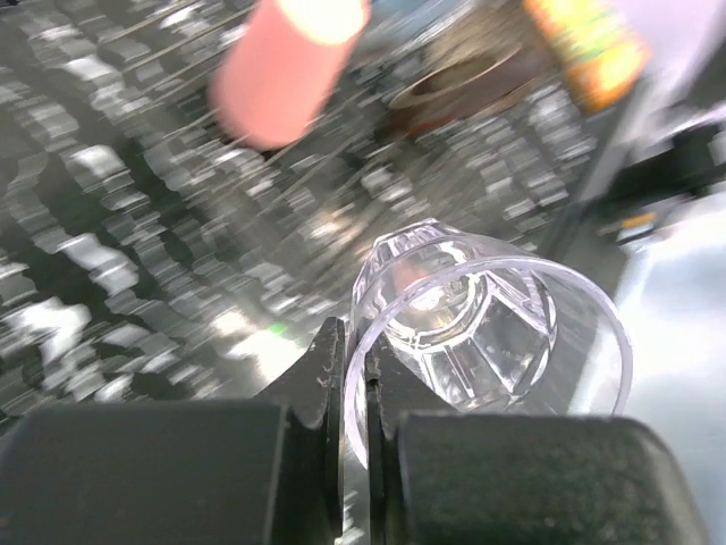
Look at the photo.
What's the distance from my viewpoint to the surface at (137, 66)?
377 mm.
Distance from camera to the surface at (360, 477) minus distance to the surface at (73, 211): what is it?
55 mm.
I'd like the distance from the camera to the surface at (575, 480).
31 mm.
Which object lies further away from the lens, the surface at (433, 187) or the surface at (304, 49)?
The surface at (433, 187).
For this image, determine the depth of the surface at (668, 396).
607 mm.
